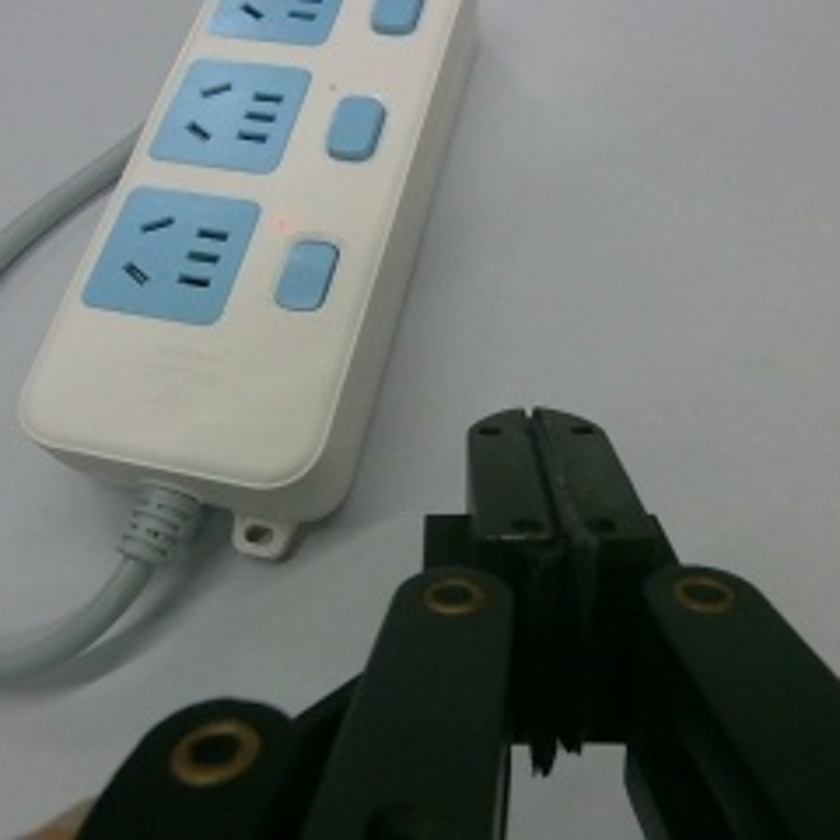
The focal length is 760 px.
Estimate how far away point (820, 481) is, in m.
0.176
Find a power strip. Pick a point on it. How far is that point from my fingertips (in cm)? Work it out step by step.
Where the fingertips would meet: at (533, 471), depth ≈ 11.4 cm
Power strip: at (204, 379), depth ≈ 16.3 cm
Forward = object depth - fingertip depth = 16.3 - 11.4 = 4.9 cm
Right of the fingertips ≈ -6.6 cm
Down from the fingertips ≈ -1.6 cm
Straight-line distance = √(forward² + right² + down²) = √(4.9² + (-6.6)² + (-1.6)²) = 8.4 cm
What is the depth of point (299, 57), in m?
0.196
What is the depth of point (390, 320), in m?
0.188
